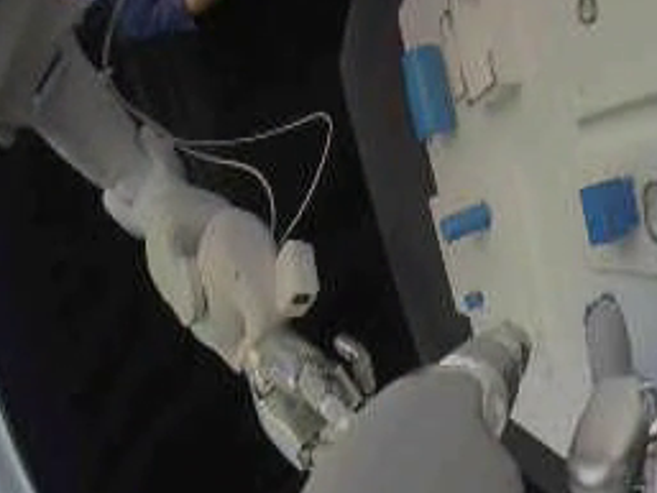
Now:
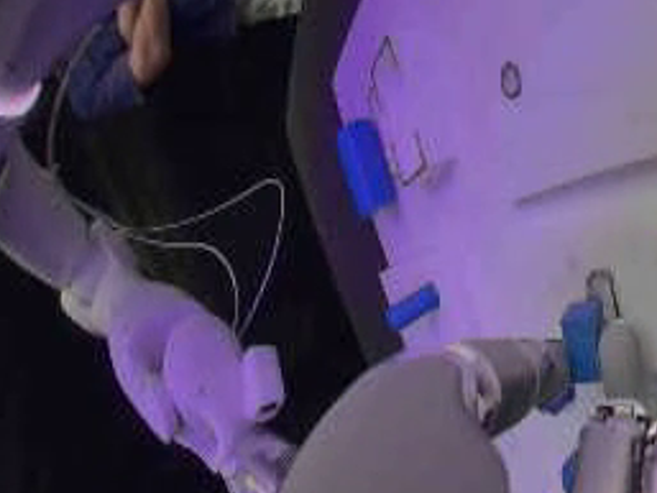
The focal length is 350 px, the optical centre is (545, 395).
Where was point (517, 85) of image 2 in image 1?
[593, 13]
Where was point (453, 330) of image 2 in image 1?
[503, 249]
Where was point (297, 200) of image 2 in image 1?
[345, 130]
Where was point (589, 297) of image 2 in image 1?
[644, 204]
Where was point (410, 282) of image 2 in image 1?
[465, 197]
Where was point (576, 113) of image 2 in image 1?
[645, 39]
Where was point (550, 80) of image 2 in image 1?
[624, 10]
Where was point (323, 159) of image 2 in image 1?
[379, 89]
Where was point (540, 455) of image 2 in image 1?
[573, 382]
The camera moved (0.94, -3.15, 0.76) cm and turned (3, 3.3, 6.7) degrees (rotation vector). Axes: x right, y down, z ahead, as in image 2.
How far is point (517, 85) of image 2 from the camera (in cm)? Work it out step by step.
Match in image 1: (593, 13)
Lens distortion: too large to triangulate
Depth by eye ≈ 11.8 cm
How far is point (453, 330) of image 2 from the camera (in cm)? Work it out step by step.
Match in image 1: (503, 249)
Lens distortion: too large to triangulate
Depth by eye ≈ 25.1 cm
